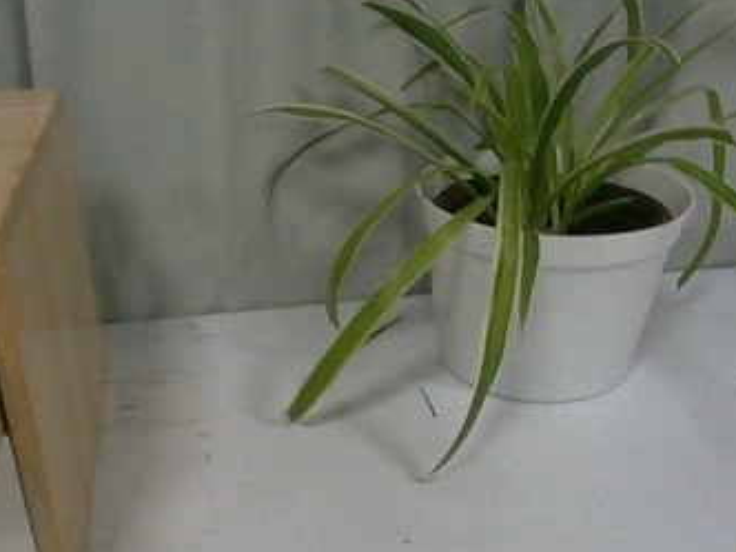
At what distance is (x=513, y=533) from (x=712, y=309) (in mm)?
355

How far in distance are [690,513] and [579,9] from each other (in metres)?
0.359

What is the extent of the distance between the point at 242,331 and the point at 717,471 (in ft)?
1.200

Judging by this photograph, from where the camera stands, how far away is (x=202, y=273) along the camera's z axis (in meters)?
0.712

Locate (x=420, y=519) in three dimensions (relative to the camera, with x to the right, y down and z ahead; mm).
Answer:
(30, 144, 513)

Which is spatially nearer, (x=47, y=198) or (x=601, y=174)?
(x=47, y=198)

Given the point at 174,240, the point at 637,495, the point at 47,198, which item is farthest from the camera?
the point at 174,240

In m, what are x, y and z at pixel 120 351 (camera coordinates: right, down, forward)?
(-0.197, 0.060, 0.688)

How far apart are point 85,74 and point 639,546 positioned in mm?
471

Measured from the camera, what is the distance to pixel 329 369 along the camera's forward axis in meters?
0.564

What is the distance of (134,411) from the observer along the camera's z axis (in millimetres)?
611

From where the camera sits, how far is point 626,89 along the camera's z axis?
0.646m

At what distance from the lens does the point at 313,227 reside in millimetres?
717

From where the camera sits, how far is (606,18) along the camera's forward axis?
0.677 m

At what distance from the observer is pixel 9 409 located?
1.188 ft

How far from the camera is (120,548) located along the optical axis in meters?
0.479

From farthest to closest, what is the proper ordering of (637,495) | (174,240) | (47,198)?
(174,240) > (637,495) > (47,198)

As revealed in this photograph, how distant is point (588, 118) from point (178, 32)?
29.6 centimetres

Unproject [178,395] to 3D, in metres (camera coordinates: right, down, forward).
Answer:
(-0.139, 0.088, 0.631)

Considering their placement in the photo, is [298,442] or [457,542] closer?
[457,542]

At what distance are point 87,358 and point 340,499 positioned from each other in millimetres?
187

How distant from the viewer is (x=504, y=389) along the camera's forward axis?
0.634 metres

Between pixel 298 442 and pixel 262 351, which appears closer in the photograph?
pixel 298 442
